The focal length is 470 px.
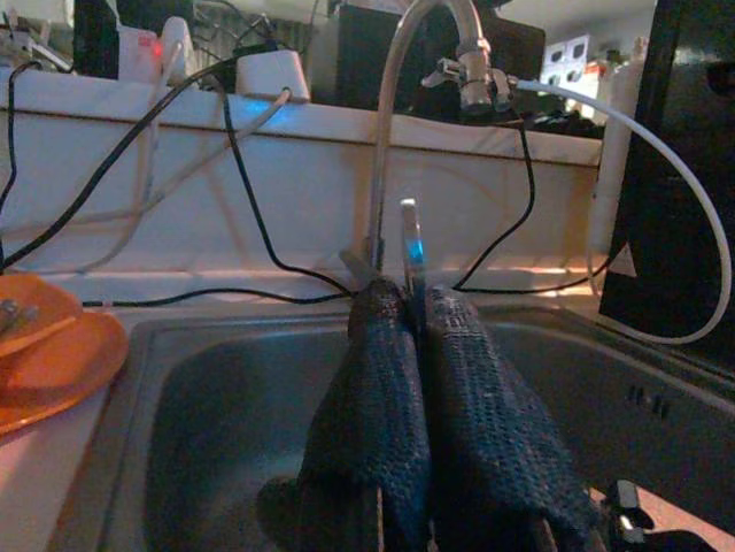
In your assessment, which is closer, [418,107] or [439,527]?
[439,527]

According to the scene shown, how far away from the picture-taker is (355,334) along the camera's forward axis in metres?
0.080

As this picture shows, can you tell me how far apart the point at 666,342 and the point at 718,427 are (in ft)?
0.408

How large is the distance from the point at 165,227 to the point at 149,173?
0.062 m

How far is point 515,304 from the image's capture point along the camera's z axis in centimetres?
64.4

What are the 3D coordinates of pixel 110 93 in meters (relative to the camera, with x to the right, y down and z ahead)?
(-0.252, -0.178, 0.444)

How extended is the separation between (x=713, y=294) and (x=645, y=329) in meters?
0.093

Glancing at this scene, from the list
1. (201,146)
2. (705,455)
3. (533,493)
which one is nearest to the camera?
(533,493)

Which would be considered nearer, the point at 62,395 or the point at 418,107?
the point at 62,395

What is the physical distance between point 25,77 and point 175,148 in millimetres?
136

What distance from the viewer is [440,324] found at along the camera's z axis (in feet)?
0.254

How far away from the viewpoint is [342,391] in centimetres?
6.5

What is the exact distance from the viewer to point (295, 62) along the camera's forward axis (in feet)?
1.576

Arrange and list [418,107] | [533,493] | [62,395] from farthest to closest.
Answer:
[418,107] > [62,395] > [533,493]

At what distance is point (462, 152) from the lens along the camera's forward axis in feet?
1.947

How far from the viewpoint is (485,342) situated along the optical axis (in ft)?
0.234

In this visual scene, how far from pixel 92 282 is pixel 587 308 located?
0.615 metres

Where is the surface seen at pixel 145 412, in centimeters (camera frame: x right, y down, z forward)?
(-15.6, 9.4, 31.9)

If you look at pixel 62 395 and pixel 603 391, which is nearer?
pixel 62 395

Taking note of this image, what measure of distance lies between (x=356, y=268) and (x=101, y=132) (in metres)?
0.290

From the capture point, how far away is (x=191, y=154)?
19.39 inches

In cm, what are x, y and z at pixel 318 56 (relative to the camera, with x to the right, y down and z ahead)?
(-7.8, -33.3, 69.4)

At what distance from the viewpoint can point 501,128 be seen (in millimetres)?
598
